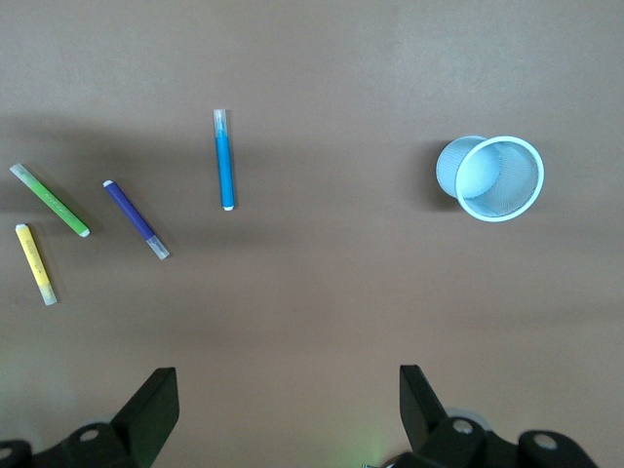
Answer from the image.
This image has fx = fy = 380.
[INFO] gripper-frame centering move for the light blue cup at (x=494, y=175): right by 243 mm / up by 100 mm
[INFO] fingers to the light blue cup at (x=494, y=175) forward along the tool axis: 325 mm
